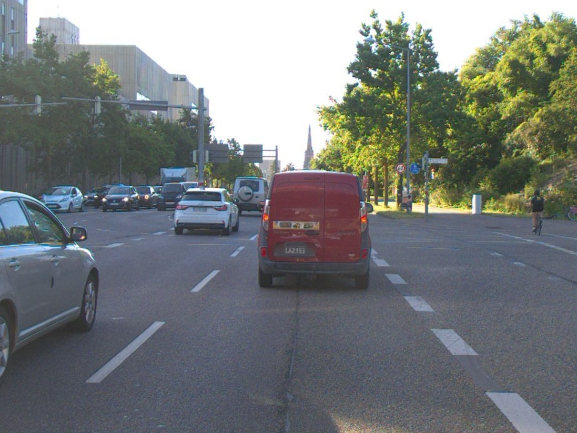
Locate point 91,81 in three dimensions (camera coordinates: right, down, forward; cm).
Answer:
(-1741, -1141, 7565)

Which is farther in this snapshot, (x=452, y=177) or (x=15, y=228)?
(x=452, y=177)

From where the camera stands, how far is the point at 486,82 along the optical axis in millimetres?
70865

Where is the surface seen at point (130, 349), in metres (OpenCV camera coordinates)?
(-1.49, 1.19, 8.10)

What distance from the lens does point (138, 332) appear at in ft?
29.3

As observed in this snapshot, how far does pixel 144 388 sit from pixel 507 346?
378 cm

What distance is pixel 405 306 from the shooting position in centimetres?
1103

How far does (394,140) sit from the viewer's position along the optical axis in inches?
2189

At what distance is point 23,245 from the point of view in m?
7.03

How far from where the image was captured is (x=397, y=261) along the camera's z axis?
17.6 meters

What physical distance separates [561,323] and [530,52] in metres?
60.0

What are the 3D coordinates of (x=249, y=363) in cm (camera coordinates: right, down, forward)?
(-33, 121, 740)

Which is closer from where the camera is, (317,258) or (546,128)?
(317,258)

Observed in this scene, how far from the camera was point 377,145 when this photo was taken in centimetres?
5947

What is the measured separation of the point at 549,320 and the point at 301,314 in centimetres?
304

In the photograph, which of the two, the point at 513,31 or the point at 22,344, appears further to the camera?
the point at 513,31

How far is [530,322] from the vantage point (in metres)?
9.95

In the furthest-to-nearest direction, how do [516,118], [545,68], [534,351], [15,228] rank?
1. [516,118]
2. [545,68]
3. [534,351]
4. [15,228]

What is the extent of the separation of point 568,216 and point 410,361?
3933 cm

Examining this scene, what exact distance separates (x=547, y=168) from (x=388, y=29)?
47.1ft

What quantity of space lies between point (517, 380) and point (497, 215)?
130 ft

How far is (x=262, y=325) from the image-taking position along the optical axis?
31.2 ft

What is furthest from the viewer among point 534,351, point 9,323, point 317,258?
point 317,258
